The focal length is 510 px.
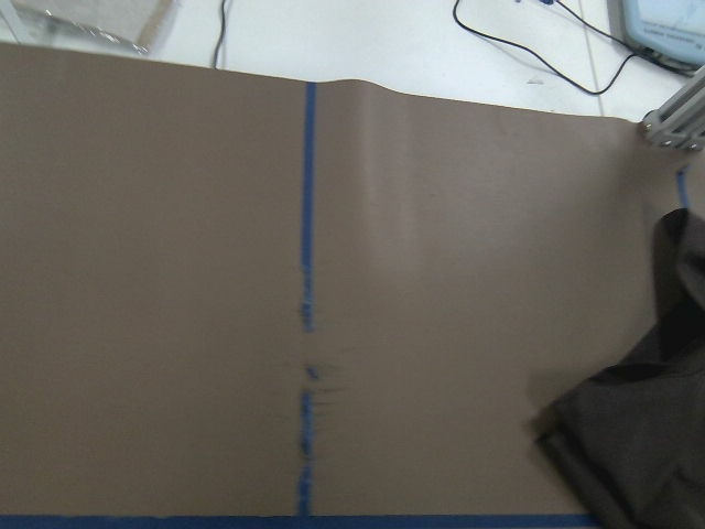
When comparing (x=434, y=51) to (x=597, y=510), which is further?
(x=434, y=51)

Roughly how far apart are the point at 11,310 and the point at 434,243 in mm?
357

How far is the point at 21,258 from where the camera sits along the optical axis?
16.40 inches

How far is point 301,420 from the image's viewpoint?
0.405m

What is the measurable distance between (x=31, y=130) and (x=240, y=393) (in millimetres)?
303

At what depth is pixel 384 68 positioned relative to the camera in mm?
676

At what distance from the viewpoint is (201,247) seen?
442 mm

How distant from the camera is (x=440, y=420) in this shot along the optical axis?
0.422m

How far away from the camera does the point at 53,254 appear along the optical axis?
42.2cm

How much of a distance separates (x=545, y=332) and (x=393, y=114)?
25.9 cm

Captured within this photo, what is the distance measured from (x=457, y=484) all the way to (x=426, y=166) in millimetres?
289

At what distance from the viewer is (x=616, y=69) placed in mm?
739

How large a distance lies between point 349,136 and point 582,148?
24.9 cm

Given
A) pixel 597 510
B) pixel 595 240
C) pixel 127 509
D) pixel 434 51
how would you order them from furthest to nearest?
pixel 434 51 > pixel 595 240 > pixel 597 510 > pixel 127 509

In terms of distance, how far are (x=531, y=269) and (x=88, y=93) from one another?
0.447 metres

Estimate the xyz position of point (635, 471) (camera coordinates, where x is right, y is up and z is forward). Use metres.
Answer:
(0.236, -0.170, 0.427)

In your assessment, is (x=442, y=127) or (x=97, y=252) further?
(x=442, y=127)

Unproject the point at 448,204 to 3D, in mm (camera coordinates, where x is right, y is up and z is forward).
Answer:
(92, 61, 494)

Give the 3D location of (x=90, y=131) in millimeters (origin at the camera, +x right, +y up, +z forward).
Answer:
(-238, 123, 465)

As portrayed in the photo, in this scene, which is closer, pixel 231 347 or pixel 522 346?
pixel 231 347

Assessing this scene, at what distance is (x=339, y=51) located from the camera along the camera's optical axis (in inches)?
26.58

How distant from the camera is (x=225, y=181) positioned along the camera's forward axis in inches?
18.41

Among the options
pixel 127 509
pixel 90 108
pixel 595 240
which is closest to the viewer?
pixel 127 509
